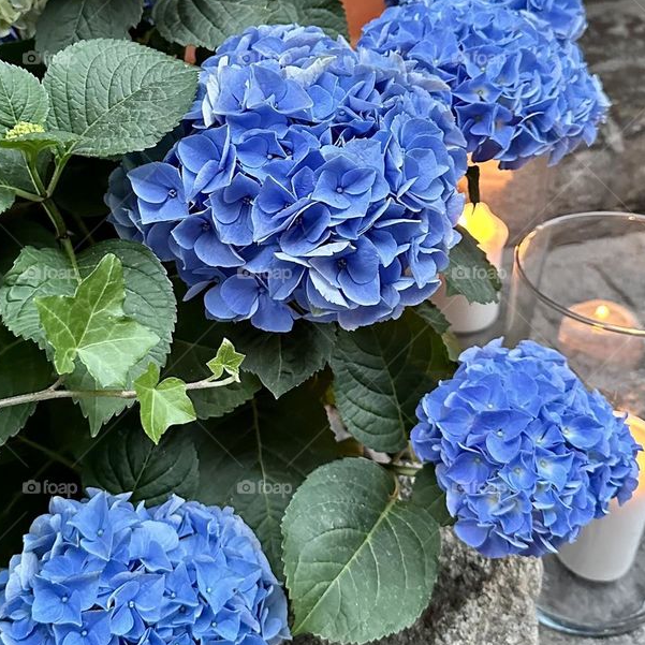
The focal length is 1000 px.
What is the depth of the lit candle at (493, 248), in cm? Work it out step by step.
Endpoints: (495, 215), (455, 334)
Actual size ≈ 15.7 cm
Size in the image = √((495 − 455)² + (334 − 215)²) = 126 px
Distance from the camera = focal length × actual size / size in the image = 1000 × 15.7 / 126 = 124.6 cm
